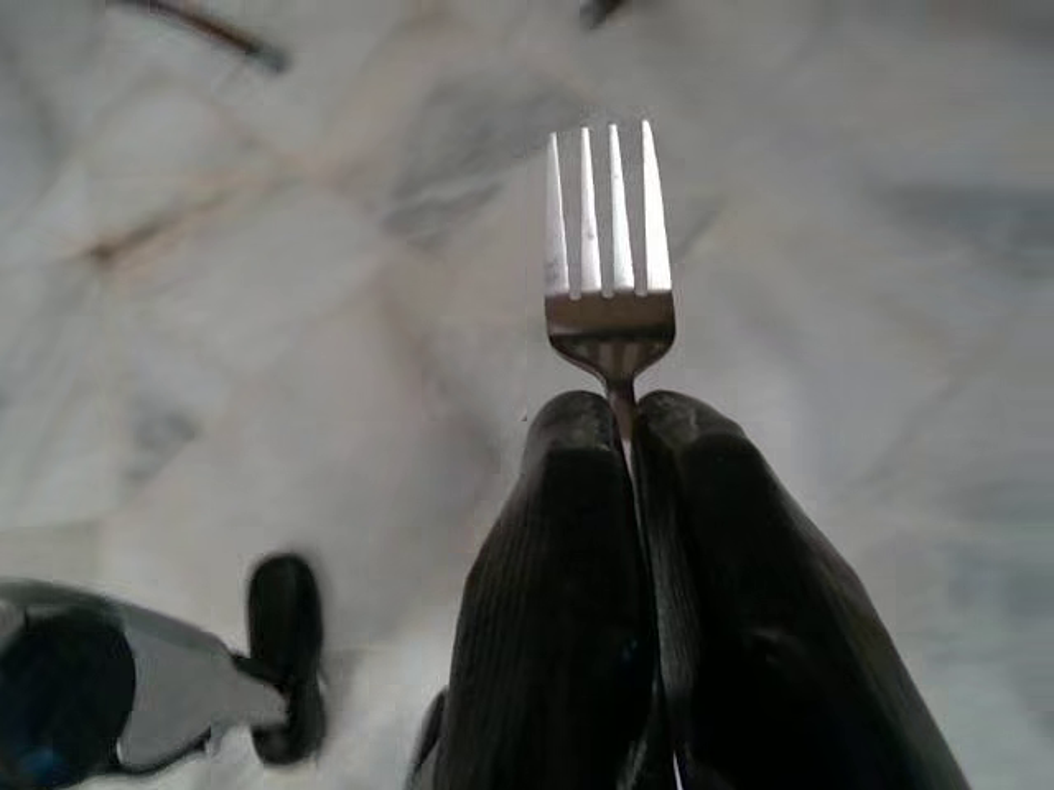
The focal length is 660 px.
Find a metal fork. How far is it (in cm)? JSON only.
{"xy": [613, 328], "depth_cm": 11.2}
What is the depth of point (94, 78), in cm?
86.8
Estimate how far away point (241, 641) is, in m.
0.663
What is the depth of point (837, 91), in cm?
80.1
